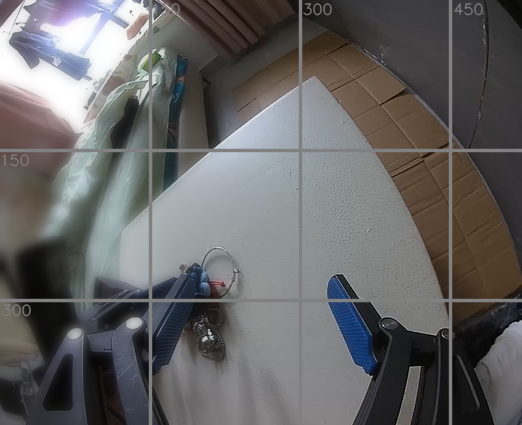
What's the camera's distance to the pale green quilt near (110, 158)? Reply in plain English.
Along the camera's viewing axis, the pale green quilt near (110, 158) is 62.8 cm out.
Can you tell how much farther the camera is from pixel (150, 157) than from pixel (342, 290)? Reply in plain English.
The range offset of pixel (150, 157) beyond pixel (342, 290) is 48.3 cm.
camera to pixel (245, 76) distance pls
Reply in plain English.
The estimated depth of pixel (245, 76) from the camera is 115.7 cm.
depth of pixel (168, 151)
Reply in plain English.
Along the camera's viewing axis, pixel (168, 151) is 69.6 cm out.
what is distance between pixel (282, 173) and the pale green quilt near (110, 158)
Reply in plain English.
The distance separating pixel (282, 173) and the pale green quilt near (110, 158) is roughly 70.1 cm.
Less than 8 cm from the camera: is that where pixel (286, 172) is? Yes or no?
no
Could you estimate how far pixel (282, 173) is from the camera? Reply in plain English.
By my estimate, pixel (282, 173) is 19.9 cm from the camera.
